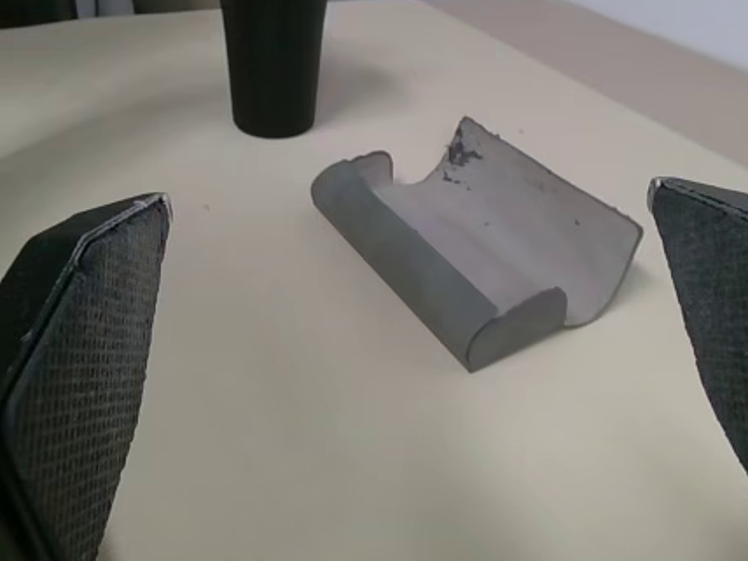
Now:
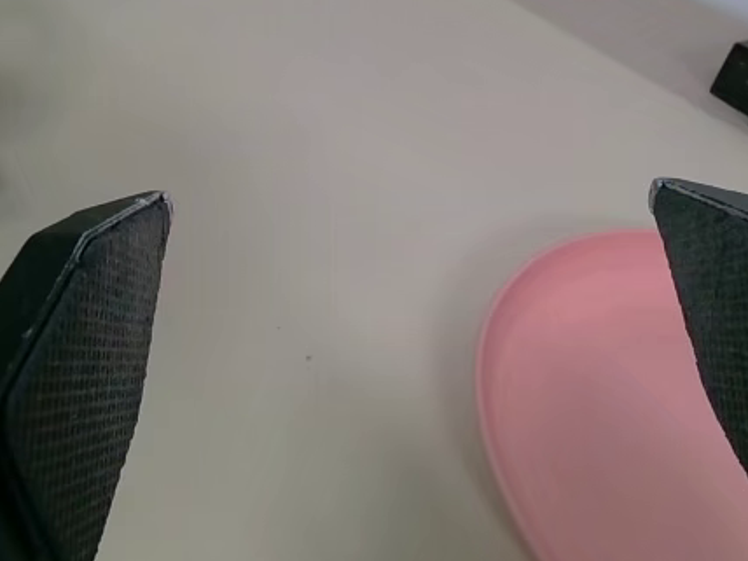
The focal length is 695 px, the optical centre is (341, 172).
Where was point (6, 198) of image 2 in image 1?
[224, 404]
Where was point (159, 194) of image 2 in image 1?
on the gripper
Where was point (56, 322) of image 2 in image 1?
on the gripper
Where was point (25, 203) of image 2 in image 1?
[242, 412]
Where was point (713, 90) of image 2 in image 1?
out of view
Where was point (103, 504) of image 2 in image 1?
on the gripper
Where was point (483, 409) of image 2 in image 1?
out of view
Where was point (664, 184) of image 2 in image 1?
on the gripper
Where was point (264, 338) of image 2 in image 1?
out of view
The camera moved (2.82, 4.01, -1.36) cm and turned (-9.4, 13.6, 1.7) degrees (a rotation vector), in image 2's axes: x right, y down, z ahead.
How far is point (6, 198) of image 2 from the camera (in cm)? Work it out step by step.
Match in image 1: (224, 404)
Lens distortion: small
Without the rotation = (224, 404) rotated by (9.4, -13.6, -1.7) degrees = (58, 300)
Disparity in y = 300 - 198 = 102 px
Pixels from centre = 300 - 172 = 128 px
Depth = (focal length * move down - pixels from centre * move ahead) / disparity = (695 * 4.01 - 128 * (-1.36)) / 102 = (2786.95 - (-174.08)) / 102 = 2961.03 / 102 = 29.0 cm
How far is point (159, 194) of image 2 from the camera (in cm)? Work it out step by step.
Match in image 1: it moves with the camera, so can't triangulate
Depth: about 9.6 cm
